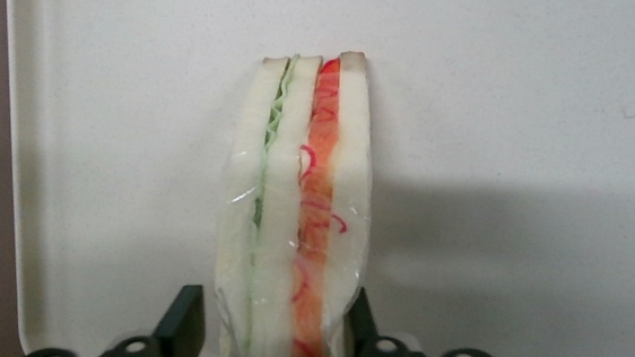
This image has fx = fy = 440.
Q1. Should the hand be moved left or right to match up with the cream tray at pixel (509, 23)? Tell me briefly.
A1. The cream tray at pixel (509, 23)? right.

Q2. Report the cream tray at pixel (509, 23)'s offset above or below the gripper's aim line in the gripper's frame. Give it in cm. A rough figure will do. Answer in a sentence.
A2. You'd move 11cm up.

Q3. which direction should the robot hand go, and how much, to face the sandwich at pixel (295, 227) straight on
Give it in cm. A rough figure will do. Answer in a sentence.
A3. Move 1cm to the right and 4cm up.

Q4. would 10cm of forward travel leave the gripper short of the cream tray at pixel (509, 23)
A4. no

